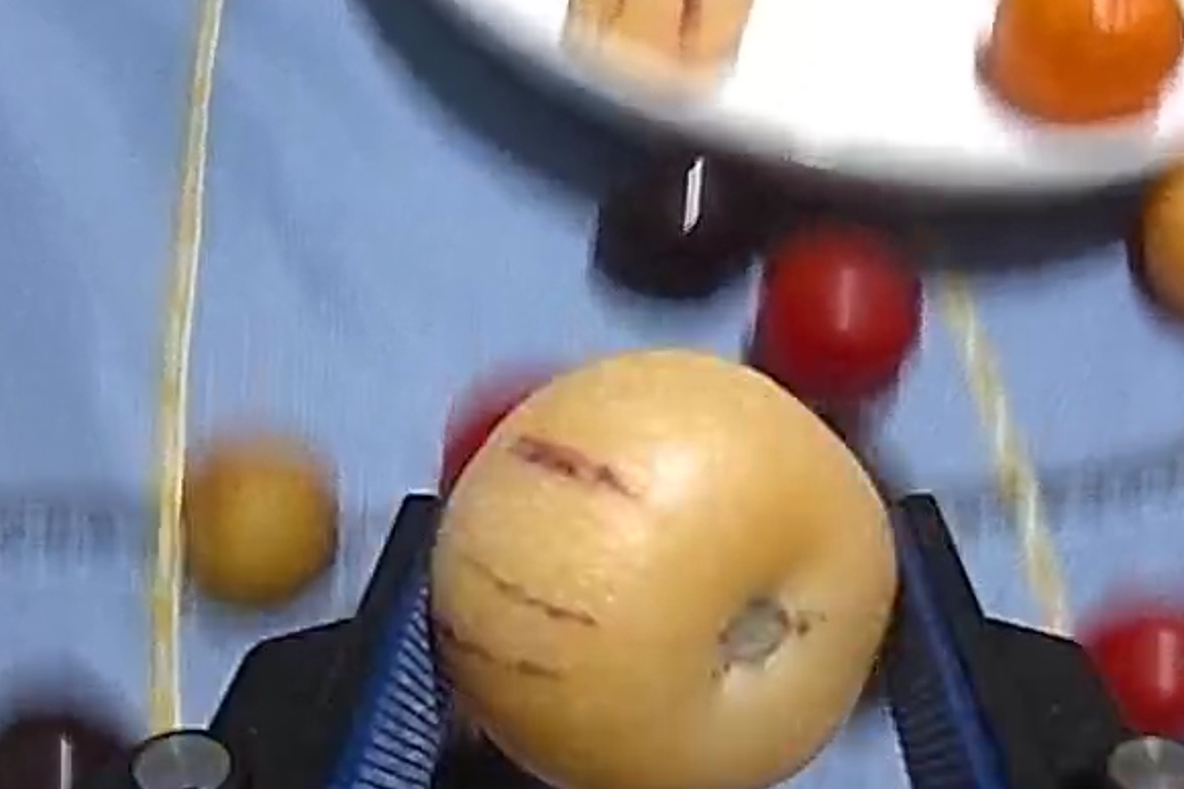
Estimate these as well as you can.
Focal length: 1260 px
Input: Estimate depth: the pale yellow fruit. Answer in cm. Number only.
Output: 9.4
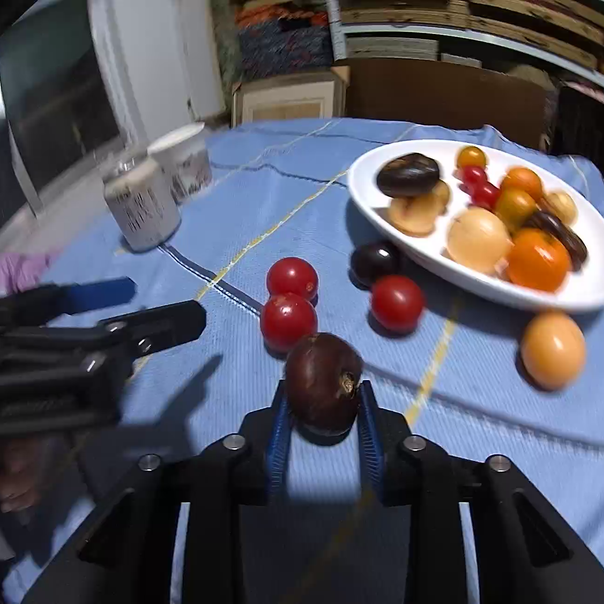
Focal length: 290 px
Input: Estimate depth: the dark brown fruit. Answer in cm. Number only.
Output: 10.2
